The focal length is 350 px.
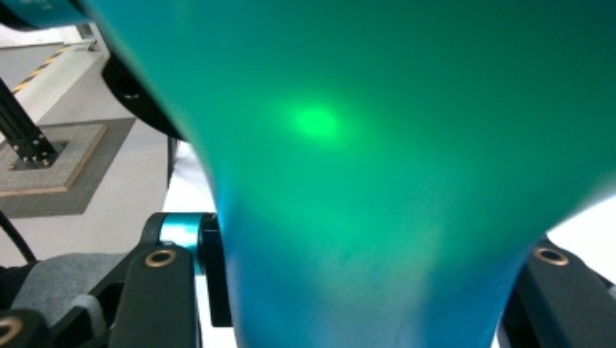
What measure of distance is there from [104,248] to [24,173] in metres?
0.630

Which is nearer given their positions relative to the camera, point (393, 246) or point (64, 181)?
point (393, 246)

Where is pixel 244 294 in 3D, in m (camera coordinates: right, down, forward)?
(-0.012, 0.024, 0.068)

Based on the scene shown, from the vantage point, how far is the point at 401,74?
44mm

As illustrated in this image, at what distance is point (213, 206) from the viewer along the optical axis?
29.1 centimetres

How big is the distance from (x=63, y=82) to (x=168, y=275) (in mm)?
2490

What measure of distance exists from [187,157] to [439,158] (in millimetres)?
328

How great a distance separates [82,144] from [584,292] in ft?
5.787

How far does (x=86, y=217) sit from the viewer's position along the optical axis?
1.174m

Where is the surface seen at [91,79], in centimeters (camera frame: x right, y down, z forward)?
(-130.7, -57.4, 203.6)

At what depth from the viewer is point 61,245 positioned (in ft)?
3.581

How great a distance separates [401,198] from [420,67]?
0.70 inches

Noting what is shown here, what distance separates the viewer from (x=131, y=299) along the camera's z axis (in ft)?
0.195

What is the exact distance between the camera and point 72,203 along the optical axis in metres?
1.233

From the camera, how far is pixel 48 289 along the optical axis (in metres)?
0.305

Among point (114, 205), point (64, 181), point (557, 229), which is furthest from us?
point (64, 181)

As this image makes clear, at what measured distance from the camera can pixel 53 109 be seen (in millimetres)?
1793

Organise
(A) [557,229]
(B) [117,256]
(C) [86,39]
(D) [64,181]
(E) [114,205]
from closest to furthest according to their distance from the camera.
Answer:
(A) [557,229]
(B) [117,256]
(E) [114,205]
(D) [64,181]
(C) [86,39]

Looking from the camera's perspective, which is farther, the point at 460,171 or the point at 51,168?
the point at 51,168

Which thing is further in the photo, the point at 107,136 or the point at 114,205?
the point at 107,136

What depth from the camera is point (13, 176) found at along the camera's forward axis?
4.411ft

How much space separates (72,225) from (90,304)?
1.335m

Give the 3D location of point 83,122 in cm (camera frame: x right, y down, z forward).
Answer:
(-111.0, -25.7, 166.7)
